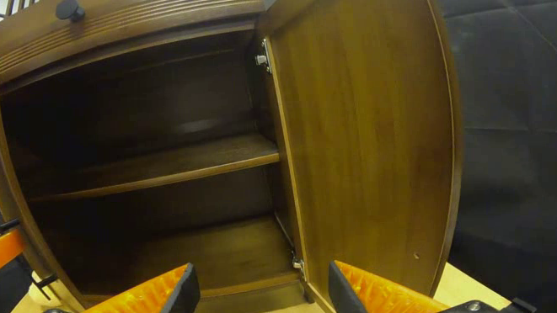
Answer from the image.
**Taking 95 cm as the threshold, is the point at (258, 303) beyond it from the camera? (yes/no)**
No

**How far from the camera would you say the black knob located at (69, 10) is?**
Around 22.9 cm

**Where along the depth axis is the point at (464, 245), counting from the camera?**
Around 68.3 cm

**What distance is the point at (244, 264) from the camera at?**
Around 55.7 cm

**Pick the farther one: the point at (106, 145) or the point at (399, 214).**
The point at (106, 145)

